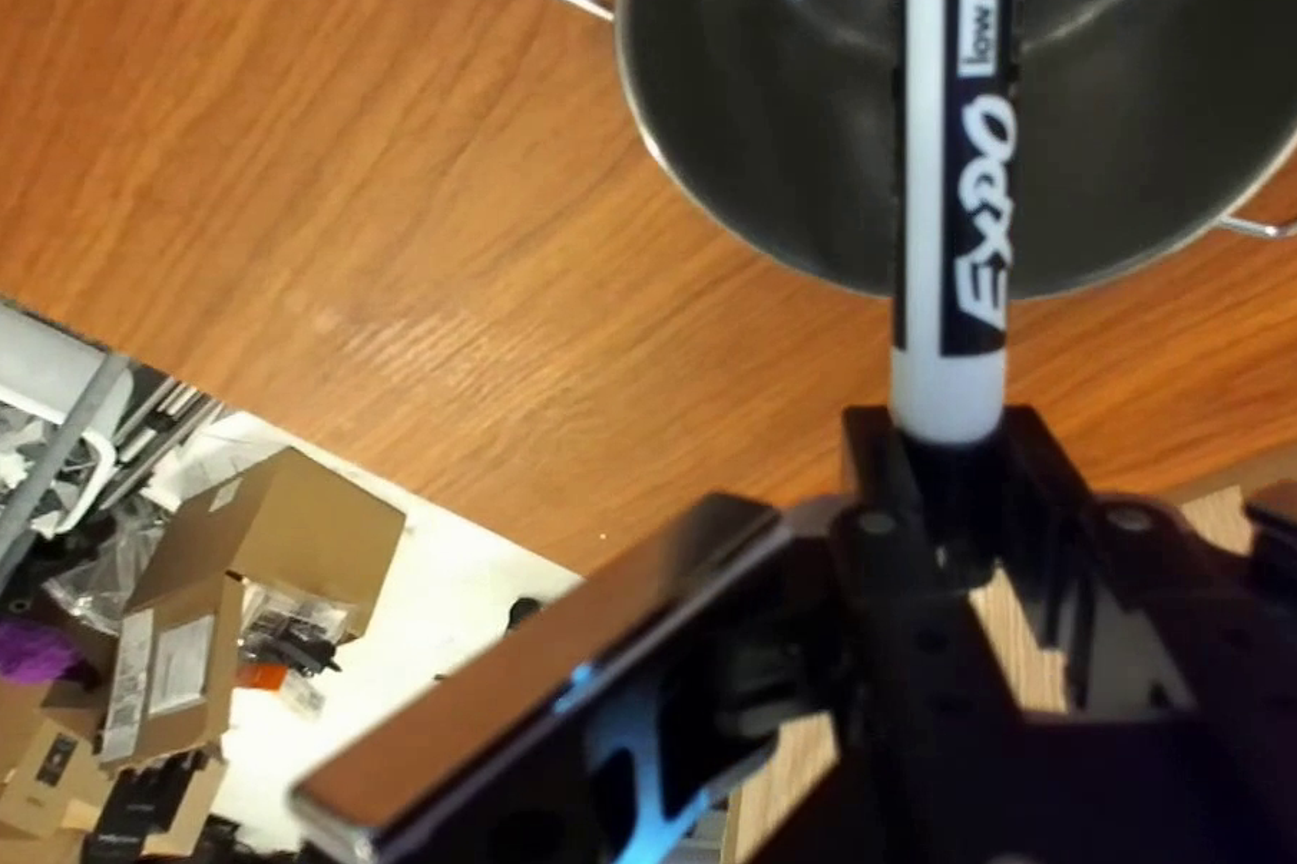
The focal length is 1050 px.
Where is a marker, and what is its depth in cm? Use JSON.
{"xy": [948, 297], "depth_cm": 14.5}
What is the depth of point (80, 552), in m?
1.890
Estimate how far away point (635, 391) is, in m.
0.325
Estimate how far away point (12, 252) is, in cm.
30.6
